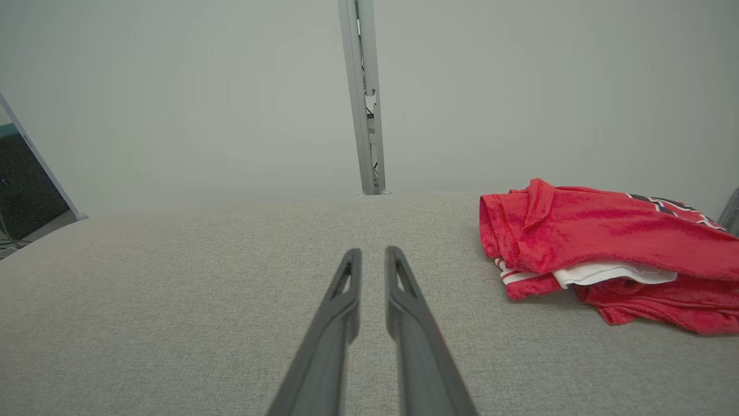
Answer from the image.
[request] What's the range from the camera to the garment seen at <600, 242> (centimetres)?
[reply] 23.9
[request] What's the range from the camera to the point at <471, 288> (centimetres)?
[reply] 28.2
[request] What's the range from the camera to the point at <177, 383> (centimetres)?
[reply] 22.9
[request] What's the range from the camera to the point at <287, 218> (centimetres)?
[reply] 44.5
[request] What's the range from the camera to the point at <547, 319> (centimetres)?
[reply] 24.8
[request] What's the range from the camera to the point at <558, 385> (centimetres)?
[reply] 20.3
